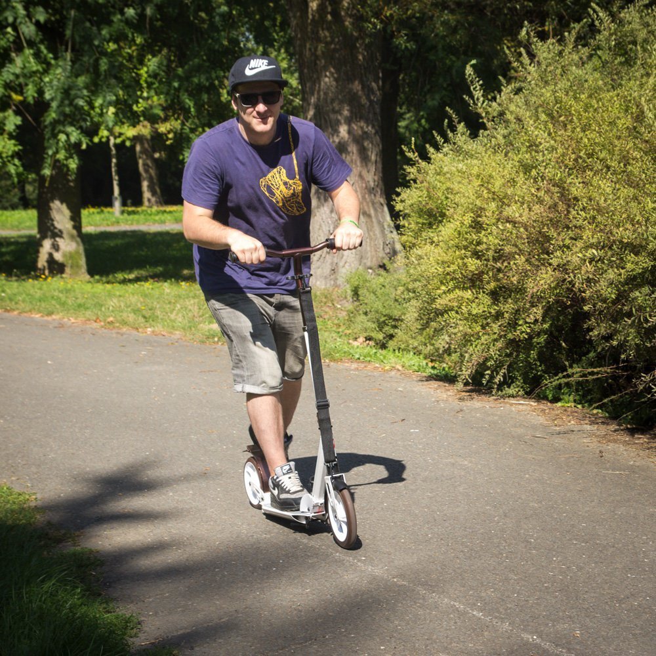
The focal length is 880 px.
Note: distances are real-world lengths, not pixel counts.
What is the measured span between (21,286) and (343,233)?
12.5m

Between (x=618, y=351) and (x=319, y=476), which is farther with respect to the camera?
(x=618, y=351)

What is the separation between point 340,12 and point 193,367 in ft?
19.9

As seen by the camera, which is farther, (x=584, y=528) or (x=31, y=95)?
(x=31, y=95)

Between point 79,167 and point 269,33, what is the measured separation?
488cm

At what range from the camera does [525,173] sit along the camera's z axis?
656cm

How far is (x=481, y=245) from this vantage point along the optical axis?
646 cm

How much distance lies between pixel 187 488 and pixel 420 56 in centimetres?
1541

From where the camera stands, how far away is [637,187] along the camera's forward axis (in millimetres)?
5512

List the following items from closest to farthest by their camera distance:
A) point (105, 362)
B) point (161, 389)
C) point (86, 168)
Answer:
point (161, 389) → point (105, 362) → point (86, 168)

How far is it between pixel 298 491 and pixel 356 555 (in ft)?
1.37

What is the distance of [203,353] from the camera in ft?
30.5

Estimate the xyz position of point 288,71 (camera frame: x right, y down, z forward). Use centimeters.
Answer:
(-162, -1062, 3650)

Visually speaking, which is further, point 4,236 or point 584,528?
point 4,236

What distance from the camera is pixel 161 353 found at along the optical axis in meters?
9.31

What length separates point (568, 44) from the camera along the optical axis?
7.70 m

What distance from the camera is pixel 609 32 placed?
7.73 meters

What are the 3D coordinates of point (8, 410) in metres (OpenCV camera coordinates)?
(-2.48, 0.64, 6.83)

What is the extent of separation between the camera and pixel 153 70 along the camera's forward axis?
53.3ft

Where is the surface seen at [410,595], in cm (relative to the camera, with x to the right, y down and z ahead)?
(33, 106, 350)

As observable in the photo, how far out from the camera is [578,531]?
4156 mm

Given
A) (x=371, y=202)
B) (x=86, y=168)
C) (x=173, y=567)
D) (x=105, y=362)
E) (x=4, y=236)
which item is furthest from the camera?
(x=86, y=168)

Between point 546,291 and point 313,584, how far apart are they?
9.87 feet
